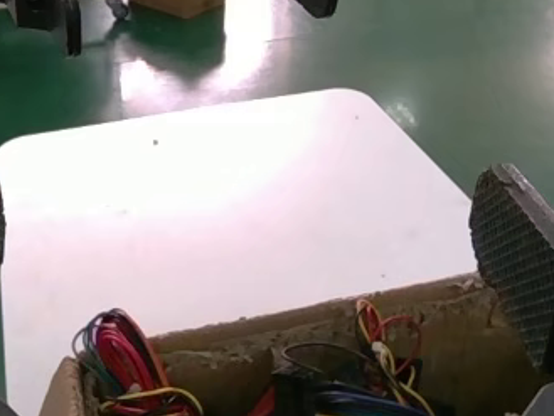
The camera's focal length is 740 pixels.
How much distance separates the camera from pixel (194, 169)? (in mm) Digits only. 919
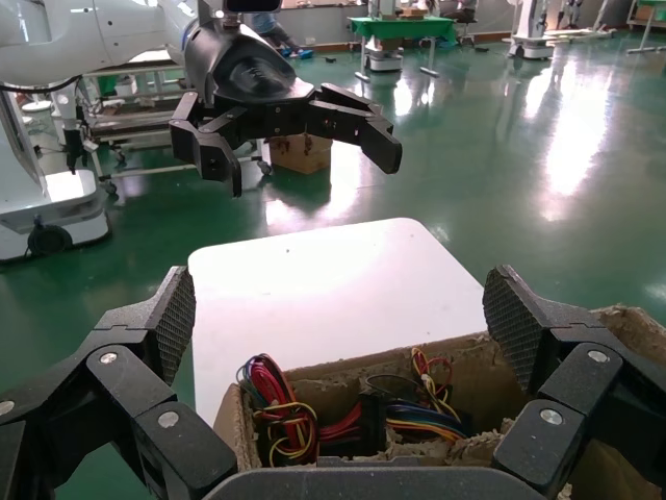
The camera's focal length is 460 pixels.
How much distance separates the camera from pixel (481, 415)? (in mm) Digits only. 452
